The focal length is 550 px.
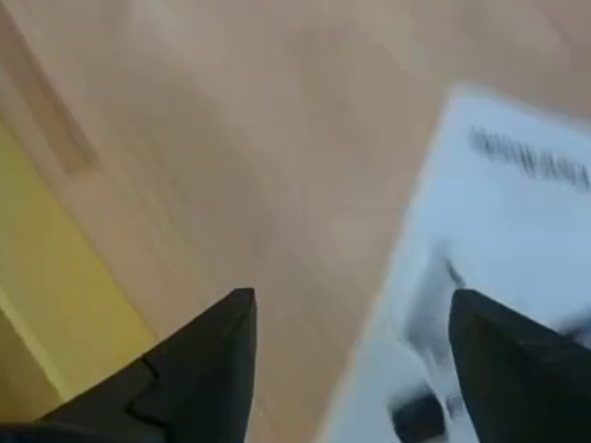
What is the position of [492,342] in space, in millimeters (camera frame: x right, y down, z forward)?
(31, 19, 85)

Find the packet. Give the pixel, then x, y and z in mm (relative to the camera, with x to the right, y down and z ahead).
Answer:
(590,297), at (83, 21, 151)

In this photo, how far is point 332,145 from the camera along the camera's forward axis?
0.183 metres

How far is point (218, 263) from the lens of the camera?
183 mm

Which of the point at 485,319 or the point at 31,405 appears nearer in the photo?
the point at 485,319

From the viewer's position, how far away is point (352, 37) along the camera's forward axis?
0.591ft

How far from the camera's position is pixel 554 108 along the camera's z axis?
0.169 m

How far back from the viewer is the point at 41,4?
0.191 m

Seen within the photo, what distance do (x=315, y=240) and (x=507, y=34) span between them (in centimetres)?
9.0

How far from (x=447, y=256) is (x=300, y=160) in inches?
2.29

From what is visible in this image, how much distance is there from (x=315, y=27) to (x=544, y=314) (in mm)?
115

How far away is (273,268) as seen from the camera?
0.180 metres

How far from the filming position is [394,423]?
155 mm

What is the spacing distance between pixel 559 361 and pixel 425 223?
0.094m

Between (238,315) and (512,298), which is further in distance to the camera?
(512,298)

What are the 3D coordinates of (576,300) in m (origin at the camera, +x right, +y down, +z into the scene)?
(0.079, 0.022, 0.151)

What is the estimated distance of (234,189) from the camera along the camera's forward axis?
0.612 ft
